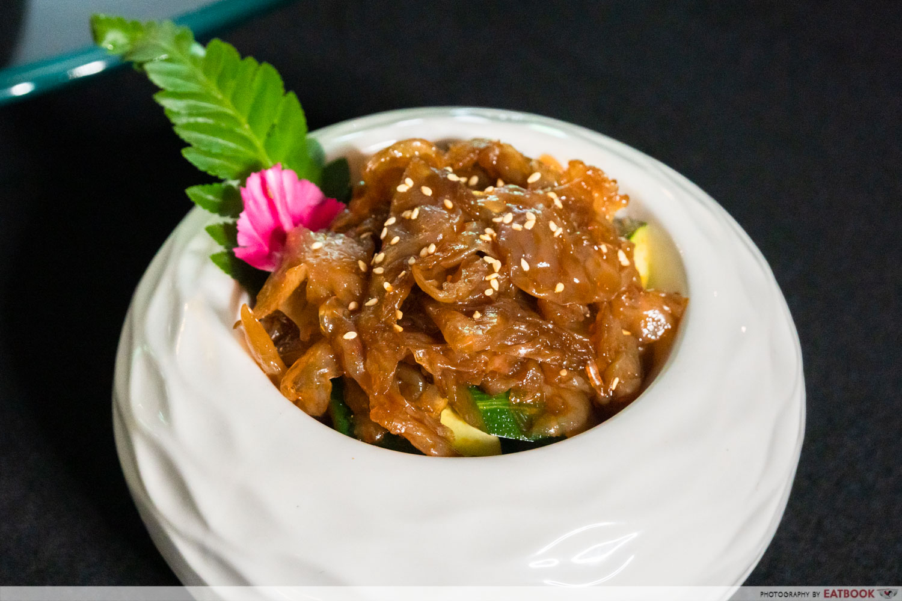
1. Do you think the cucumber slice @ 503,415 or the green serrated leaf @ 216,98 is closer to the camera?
The cucumber slice.
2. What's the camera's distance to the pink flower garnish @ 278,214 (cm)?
24.4 centimeters.
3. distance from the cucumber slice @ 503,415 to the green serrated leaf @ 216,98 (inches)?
4.9 inches.
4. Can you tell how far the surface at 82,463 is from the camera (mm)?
269 millimeters.
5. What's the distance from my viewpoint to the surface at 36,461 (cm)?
26.9 centimeters.
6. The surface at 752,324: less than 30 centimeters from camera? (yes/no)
Yes.
